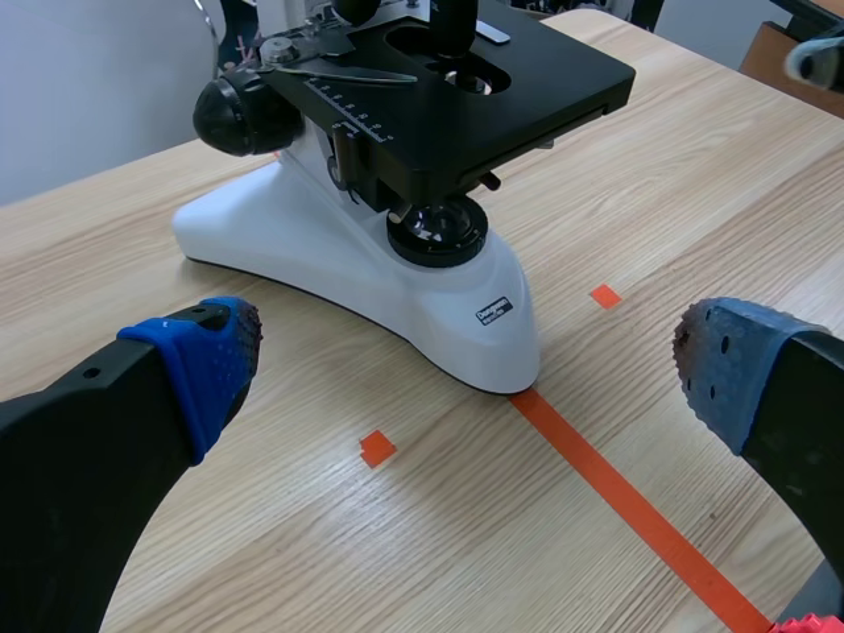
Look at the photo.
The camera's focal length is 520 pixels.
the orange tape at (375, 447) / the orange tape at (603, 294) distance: 213 millimetres.
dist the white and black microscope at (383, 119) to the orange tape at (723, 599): 299 millimetres.
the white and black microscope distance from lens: 229 millimetres.
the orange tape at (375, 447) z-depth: 321 millimetres.
